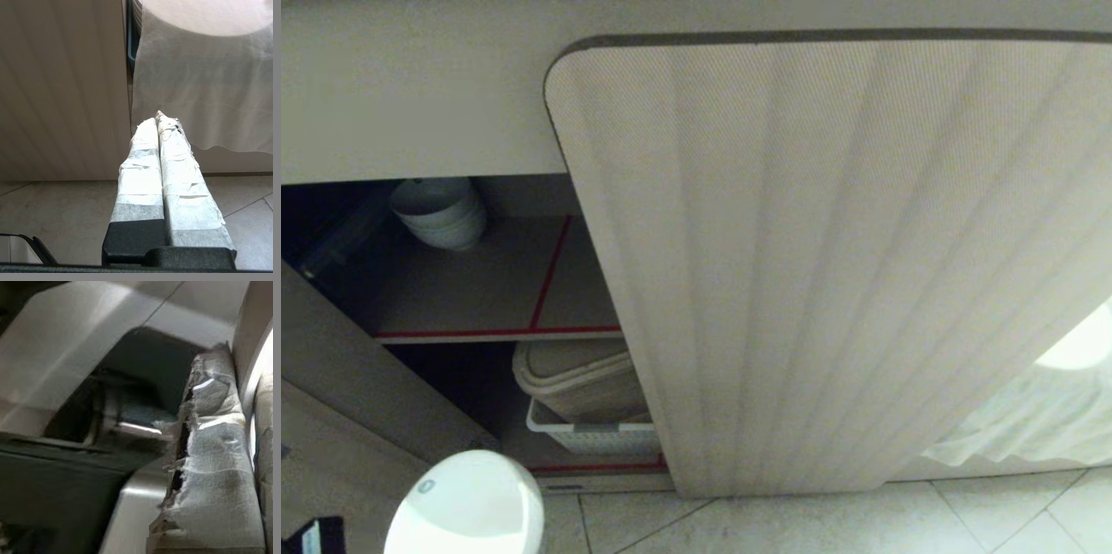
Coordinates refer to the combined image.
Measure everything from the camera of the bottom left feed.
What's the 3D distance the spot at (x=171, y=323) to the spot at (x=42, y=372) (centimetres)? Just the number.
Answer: 13
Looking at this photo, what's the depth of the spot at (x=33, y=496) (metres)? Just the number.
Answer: 0.32
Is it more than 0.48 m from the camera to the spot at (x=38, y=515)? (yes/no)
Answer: no
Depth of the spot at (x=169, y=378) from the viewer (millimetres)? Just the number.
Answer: 540
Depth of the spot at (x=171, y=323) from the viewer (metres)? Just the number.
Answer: 0.50
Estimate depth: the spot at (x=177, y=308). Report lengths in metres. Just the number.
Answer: 0.50
